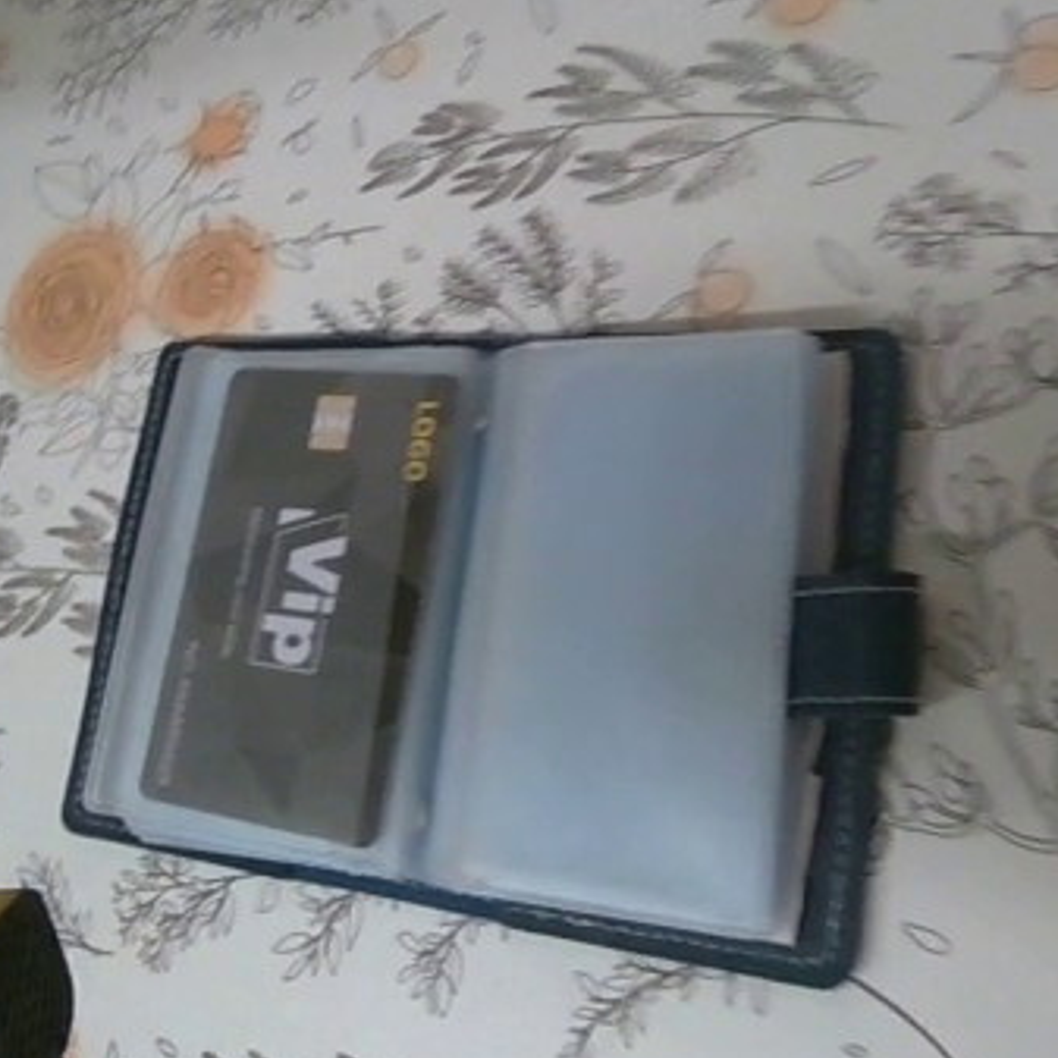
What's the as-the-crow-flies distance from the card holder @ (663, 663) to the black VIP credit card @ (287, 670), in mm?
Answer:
Around 73 millimeters.
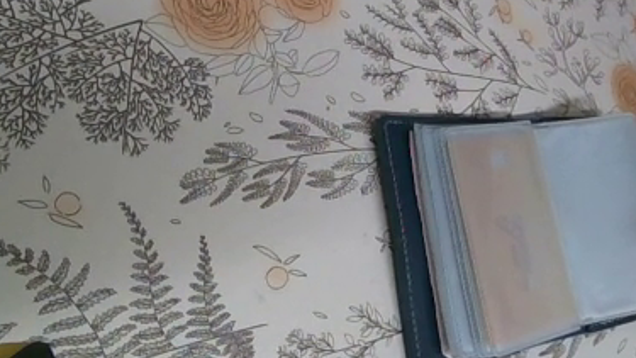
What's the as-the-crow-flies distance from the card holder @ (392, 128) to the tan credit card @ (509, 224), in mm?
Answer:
Around 67 millimeters.
